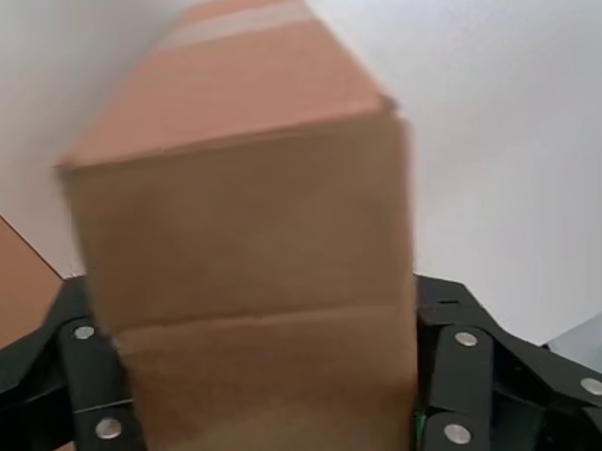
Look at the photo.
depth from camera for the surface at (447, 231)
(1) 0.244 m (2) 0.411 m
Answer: 2
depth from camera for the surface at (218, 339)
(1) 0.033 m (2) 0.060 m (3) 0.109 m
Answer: 3
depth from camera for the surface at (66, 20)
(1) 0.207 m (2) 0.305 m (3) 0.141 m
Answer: 2
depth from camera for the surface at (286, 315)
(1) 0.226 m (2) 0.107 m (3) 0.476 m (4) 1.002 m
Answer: 2
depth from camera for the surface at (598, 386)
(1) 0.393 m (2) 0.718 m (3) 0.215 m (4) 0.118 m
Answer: 4
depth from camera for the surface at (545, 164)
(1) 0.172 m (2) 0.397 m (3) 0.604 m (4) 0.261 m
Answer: 2
